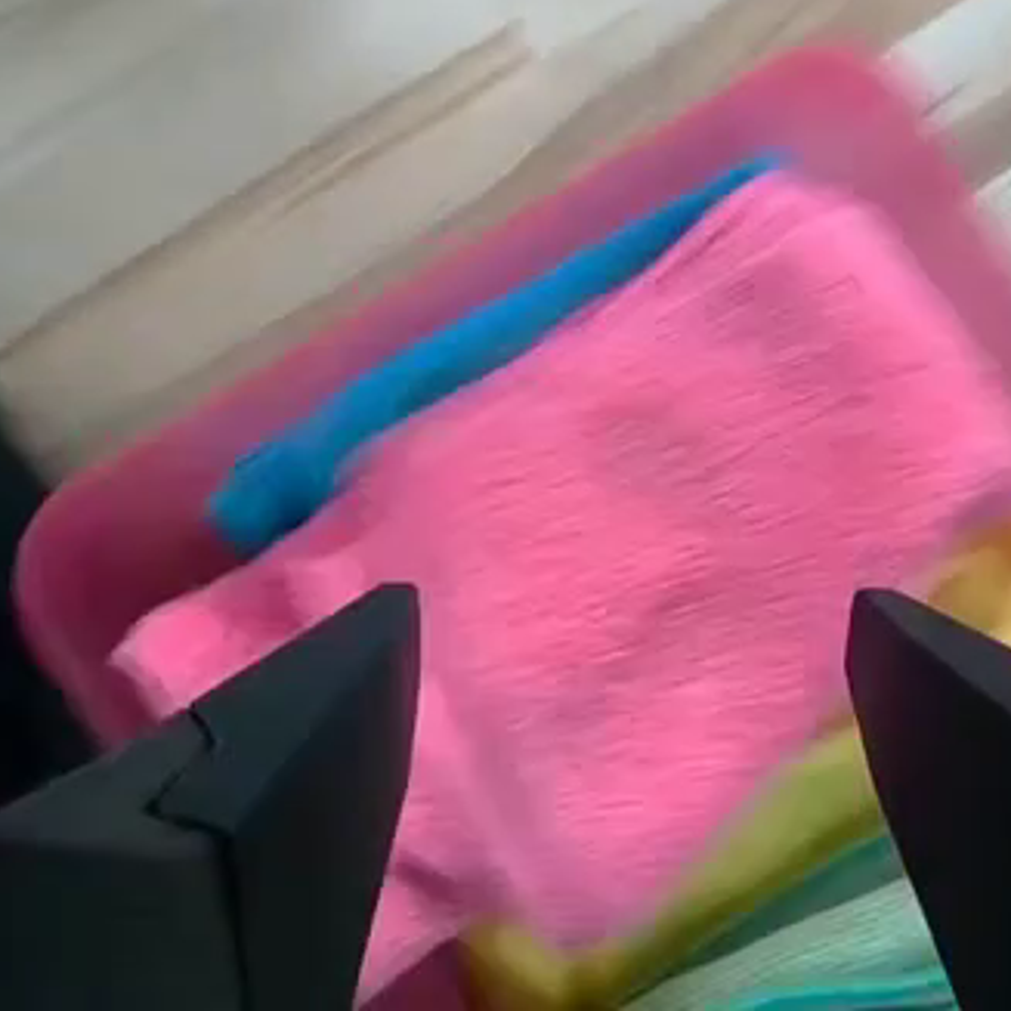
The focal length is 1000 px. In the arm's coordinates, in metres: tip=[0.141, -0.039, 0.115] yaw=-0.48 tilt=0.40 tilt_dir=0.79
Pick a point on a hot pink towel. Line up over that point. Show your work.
Hot pink towel: at (712, 517)
Going straight down, the gripper lands at: (574, 586)
Error right in the picture ~ 0.025 m
Error up in the picture ~ 0.012 m
Picture right, in the arm's axes = (cos(yaw), sin(yaw)) = (cos(-0.48), sin(-0.48)) = (0.887, -0.462)
Picture up, in the arm's axes = (-sin(yaw), cos(yaw)) = (0.462, 0.887)
Move = error right * picture right + error up * picture up = 0.025 * (0.887, -0.462) + 0.012 * (0.462, 0.887) = (0.028, -0.001) m
Target = tip + move = (0.141, -0.039) + (0.028, -0.001) = (0.169, -0.040) m
Distance to move = sqrt(0.028**2 + (-0.001)**2) = 0.028 m
Lined up before moving (within 0.02 m)? 0.028 >= 0.02, so no
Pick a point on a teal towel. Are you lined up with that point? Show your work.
Teal towel: at (465, 363)
Going straight down, the gripper lands at: (574, 586)
Error right in the picture ~ -0.019 m
Error up in the picture ~ 0.042 m
Picture right, in the arm's axes = (cos(yaw), sin(yaw)) = (cos(-0.48), sin(-0.48)) = (0.887, -0.462)
Picture up, in the arm's axes = (-sin(yaw), cos(yaw)) = (0.462, 0.887)
Move = error right * picture right + error up * picture up = -0.019 * (0.887, -0.462) + 0.042 * (0.462, 0.887) = (0.003, 0.046) m
Target = tip + move = (0.141, -0.039) + (0.003, 0.046) = (0.144, 0.007) m
Distance to move = sqrt(0.003**2 + 0.046**2) = 0.046 m
Lined up (within 0.02 m)? 0.046 >= 0.02, so no
